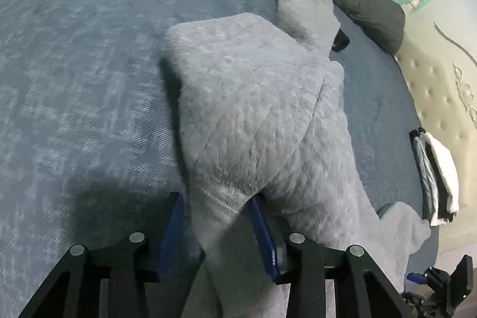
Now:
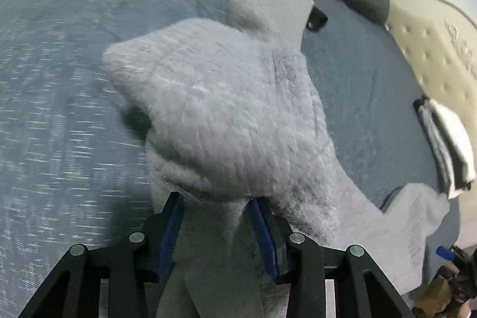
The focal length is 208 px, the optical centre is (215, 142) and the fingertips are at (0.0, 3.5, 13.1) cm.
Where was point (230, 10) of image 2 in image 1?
[279, 18]
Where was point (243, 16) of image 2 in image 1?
[292, 26]
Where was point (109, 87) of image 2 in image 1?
[173, 58]
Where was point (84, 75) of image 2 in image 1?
[147, 41]
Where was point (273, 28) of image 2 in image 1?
[315, 42]
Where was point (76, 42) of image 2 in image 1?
[137, 8]
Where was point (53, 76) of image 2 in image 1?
[111, 34]
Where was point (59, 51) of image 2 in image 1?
[118, 12]
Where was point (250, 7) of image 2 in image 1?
[298, 19]
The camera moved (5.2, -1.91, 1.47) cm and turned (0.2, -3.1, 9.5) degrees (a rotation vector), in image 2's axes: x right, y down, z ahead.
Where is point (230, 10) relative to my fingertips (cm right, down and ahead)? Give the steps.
In image 1: (279, 18)
Lens distortion: too large to triangulate
Depth ≈ 20.0 cm
Right of the camera ≈ 1.6 cm
Down from the camera ≈ -14.8 cm
From the fingertips = (right, down, depth) − fingertips = (1.6, -14.8, 20.0) − (0.0, 3.5, 13.1) = (1.6, -18.3, 6.9) cm
Between the fingers? no
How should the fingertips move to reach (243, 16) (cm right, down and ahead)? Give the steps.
In image 1: (292, 26)
Lens distortion: too large to triangulate
Depth ≈ 19.4 cm
Right of the camera ≈ 3.0 cm
Down from the camera ≈ -13.6 cm
From the fingertips = (right, down, depth) − fingertips = (3.0, -13.6, 19.4) − (0.0, 3.5, 13.1) = (3.0, -17.1, 6.3) cm
Between the fingers? no
